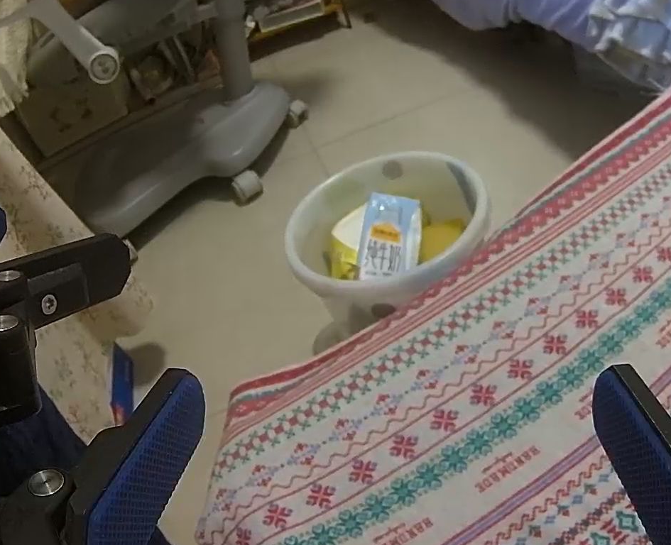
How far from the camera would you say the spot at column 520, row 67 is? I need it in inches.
47.4 in.
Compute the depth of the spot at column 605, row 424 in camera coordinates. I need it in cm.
8.8 cm.
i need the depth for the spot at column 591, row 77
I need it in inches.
39.2 in.
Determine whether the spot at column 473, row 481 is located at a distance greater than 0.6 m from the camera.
No.
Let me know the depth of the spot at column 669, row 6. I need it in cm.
44.7 cm.
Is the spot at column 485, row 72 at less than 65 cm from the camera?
No.
